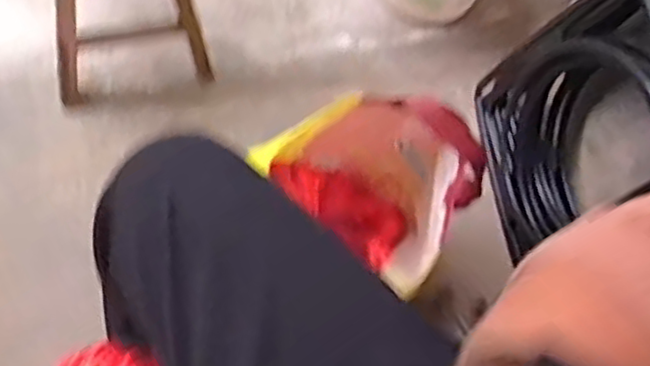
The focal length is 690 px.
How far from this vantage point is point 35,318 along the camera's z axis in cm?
85.2

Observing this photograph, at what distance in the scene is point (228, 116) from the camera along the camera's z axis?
939mm

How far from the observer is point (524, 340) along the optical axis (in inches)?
9.18

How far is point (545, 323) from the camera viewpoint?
0.23 m

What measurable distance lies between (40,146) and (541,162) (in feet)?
2.12

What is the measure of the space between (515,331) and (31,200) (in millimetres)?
770

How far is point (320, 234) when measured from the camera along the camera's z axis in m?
0.49

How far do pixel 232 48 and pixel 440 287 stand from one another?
1.407 ft

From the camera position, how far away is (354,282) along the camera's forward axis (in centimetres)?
46.4

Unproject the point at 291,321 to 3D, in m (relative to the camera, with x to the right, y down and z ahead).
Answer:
(-0.023, 0.084, 0.443)

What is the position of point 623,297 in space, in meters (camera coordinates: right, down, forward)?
(0.099, 0.037, 0.254)

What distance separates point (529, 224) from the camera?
902 millimetres

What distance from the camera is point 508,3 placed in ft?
3.43

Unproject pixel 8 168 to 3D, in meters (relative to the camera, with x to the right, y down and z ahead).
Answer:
(-0.421, -0.019, 0.874)

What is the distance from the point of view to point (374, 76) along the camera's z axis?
94.5 cm

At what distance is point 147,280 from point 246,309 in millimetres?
82
